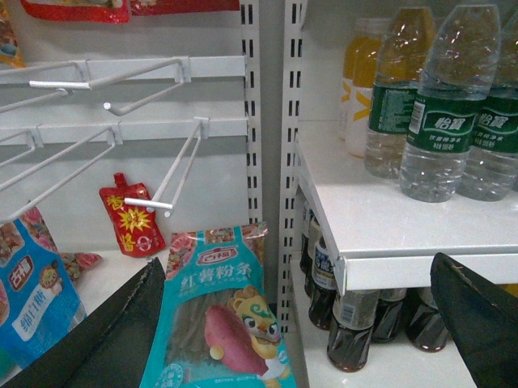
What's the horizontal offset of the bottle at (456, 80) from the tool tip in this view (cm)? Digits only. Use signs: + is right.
17.5
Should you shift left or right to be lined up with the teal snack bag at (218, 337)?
left
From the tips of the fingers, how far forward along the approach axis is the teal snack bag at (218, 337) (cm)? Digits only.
21.2
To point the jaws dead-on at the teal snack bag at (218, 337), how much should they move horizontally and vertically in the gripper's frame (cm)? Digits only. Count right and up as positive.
[-7.1, -31.4]
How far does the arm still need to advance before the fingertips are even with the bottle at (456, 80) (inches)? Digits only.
9.7
